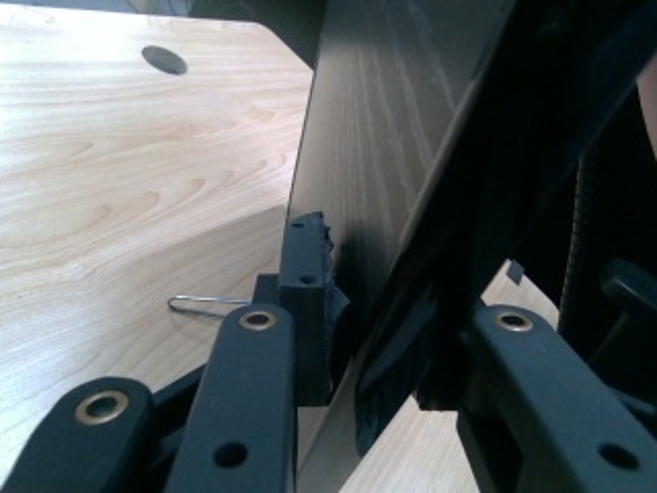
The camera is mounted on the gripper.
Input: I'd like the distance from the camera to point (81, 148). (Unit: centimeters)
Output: 33.3
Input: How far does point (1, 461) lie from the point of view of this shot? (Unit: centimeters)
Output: 19.5
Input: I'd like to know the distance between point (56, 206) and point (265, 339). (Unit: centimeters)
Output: 28.2
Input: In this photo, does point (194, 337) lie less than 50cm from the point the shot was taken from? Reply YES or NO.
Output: YES
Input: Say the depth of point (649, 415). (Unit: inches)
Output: 2.6
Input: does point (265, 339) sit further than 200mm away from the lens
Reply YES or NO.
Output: NO
